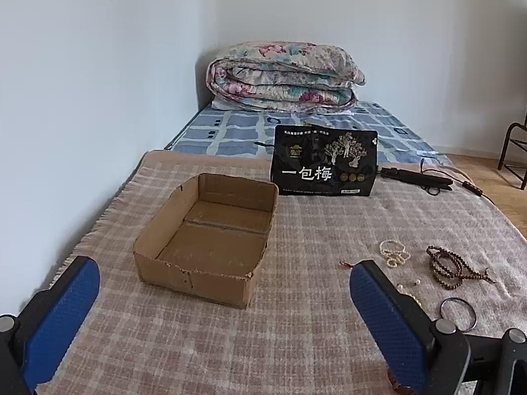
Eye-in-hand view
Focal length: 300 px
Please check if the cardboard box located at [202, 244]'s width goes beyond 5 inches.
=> Yes
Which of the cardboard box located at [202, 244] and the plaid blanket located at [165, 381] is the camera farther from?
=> Probably the cardboard box.
